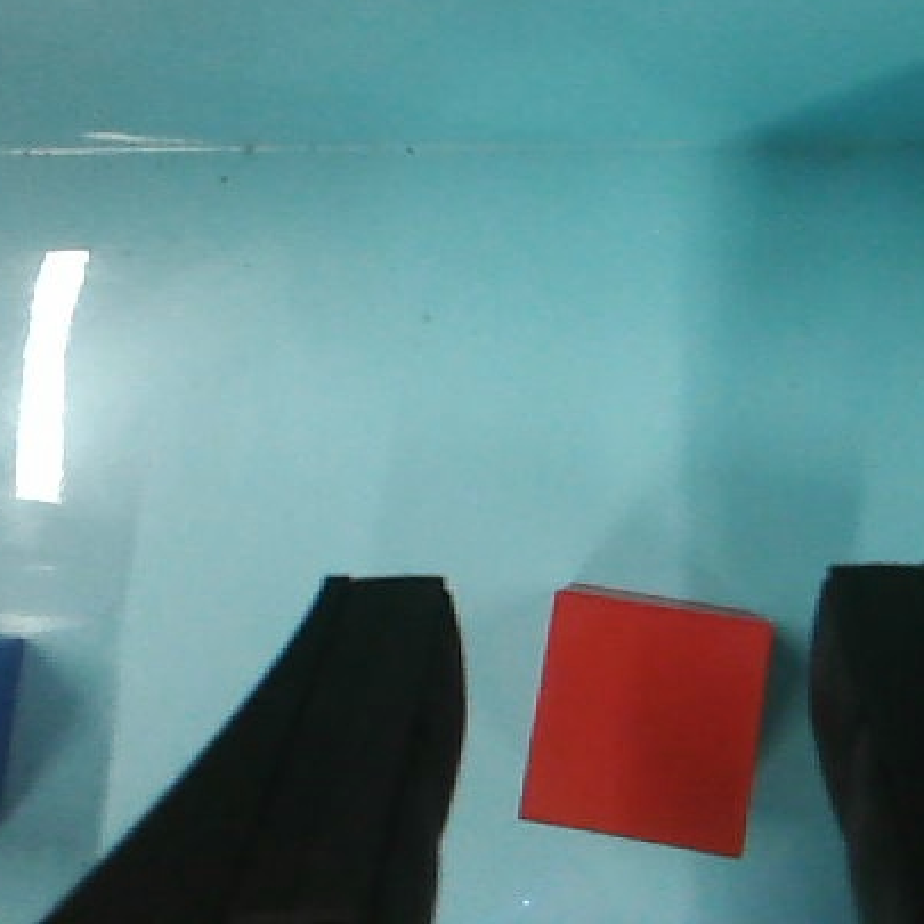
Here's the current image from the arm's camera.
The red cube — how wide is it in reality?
around 0.032 m
